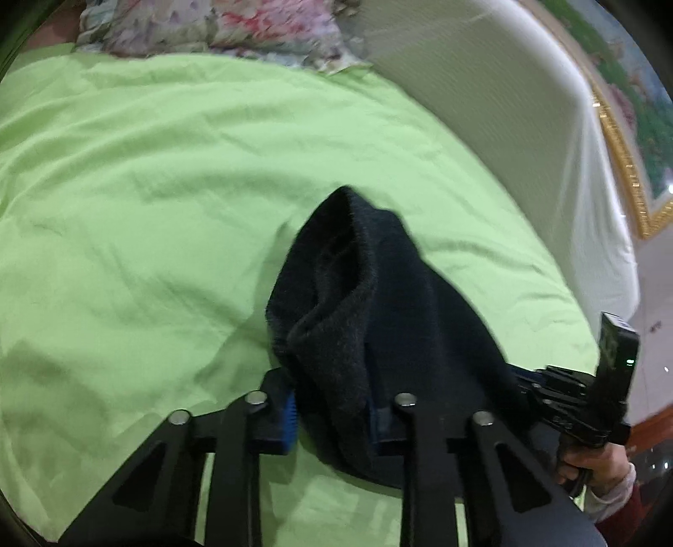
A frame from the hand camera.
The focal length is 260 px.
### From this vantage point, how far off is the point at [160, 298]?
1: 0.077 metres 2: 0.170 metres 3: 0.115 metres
3

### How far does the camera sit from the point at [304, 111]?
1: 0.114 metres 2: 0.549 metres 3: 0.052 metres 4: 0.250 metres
4

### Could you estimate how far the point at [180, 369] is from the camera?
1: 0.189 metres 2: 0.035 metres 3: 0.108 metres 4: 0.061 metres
3

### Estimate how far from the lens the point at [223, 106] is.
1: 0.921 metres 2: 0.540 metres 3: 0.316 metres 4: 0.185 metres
4

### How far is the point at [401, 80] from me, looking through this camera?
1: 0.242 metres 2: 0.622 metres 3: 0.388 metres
3

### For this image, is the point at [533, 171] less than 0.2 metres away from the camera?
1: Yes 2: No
2

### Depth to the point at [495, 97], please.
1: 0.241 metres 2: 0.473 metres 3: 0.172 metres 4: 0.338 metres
4

